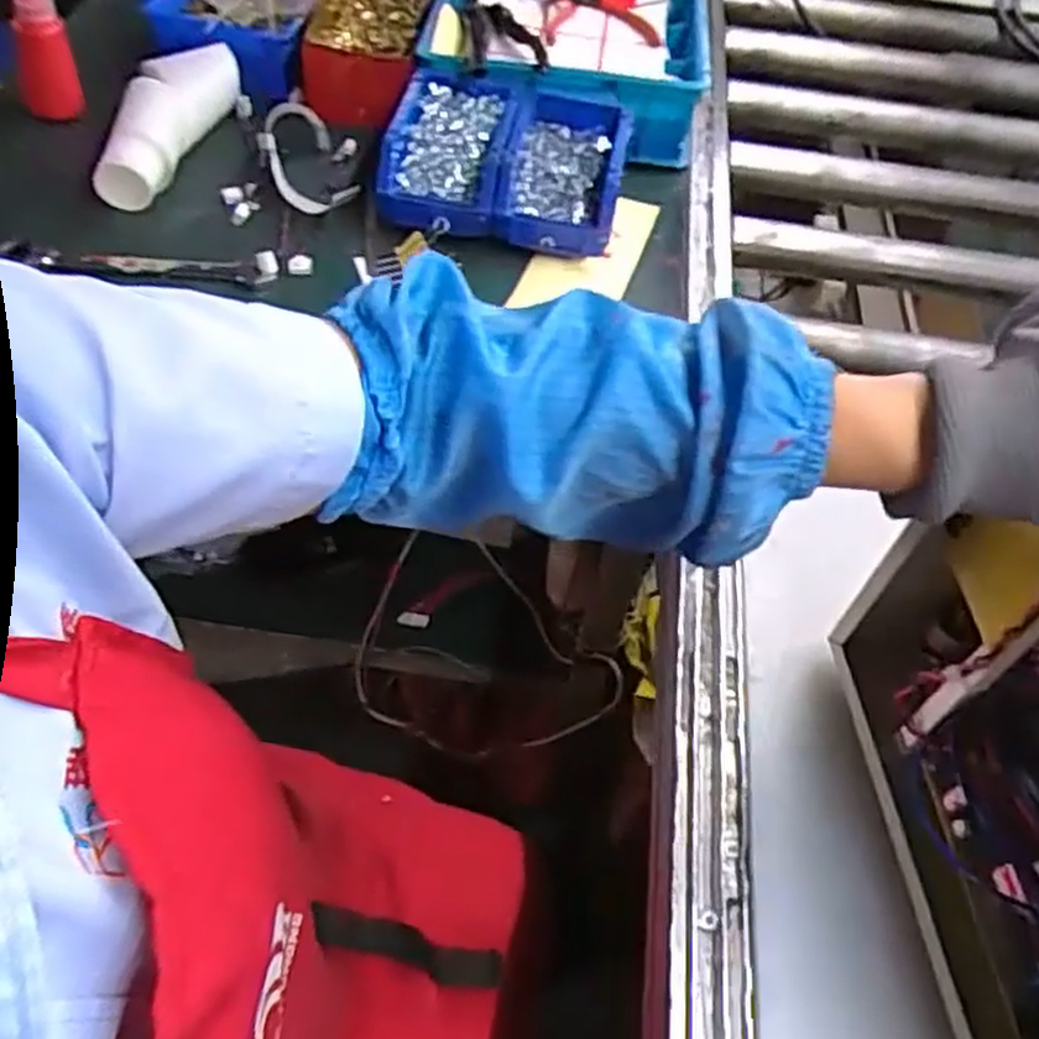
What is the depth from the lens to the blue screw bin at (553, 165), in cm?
79.0
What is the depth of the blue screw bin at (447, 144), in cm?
78.8
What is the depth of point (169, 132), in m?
0.76
